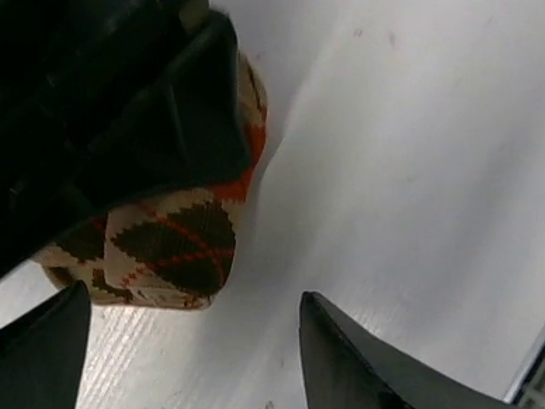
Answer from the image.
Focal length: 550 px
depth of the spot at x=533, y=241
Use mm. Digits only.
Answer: 237
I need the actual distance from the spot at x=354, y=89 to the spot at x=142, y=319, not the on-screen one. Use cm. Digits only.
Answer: 13.5
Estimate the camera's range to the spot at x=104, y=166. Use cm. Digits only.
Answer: 15.1
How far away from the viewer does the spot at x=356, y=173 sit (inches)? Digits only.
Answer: 9.4
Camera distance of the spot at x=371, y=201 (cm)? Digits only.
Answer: 23.8
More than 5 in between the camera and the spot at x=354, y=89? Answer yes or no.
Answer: yes
